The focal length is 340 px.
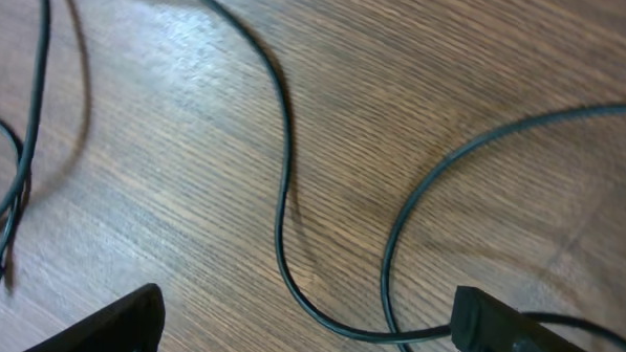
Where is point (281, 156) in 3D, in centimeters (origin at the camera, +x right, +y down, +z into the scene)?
(-1.3, -0.8, 14.5)

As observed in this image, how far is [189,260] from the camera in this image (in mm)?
159

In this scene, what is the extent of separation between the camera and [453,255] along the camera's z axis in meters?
0.14

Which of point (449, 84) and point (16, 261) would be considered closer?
point (449, 84)

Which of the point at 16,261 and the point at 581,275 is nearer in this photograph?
the point at 581,275

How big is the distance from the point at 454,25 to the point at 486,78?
0.02m

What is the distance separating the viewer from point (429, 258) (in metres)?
0.14

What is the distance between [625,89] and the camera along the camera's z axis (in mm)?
117

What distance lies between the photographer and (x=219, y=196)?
15.3 centimetres

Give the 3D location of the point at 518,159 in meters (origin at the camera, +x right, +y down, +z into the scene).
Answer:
(0.077, -0.006, 0.127)

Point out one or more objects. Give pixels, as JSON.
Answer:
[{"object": "curved cord", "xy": [282, 200]}]

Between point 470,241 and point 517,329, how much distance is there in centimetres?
6.7

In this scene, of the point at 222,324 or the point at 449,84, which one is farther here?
the point at 222,324

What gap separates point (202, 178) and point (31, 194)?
9.8 centimetres

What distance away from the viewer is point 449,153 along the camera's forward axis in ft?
0.43

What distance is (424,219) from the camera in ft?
0.45

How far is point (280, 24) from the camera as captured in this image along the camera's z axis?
0.459ft

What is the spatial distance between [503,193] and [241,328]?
0.13 metres
